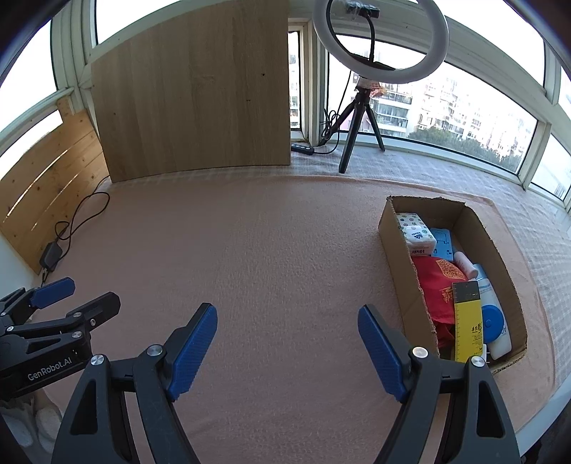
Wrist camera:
Could you estimate how far the spot at (240, 334) is from the camera? No need to be exact.
about 0.23 meters
Does the spot at (391, 294) appear deeper in the image than the spot at (117, 251)?
no
depth of the spot at (207, 381)
No need to be exact.
about 0.20 meters
how far away is the spot at (391, 294) from the spot at (207, 381)
No need to be exact.
about 0.24 meters
How far back from the lens is the spot at (256, 86)? No need to be exact.
about 0.35 meters
Estimate how far from the lens the spot at (371, 396) is. No need to be exact.
about 0.18 meters
So how far away from us is the spot at (206, 329) in this picture? No need to be exact.
about 0.09 meters
How much is the distance from the spot at (206, 329) to the spot at (256, 86)? No need to be exact.
about 0.44 meters
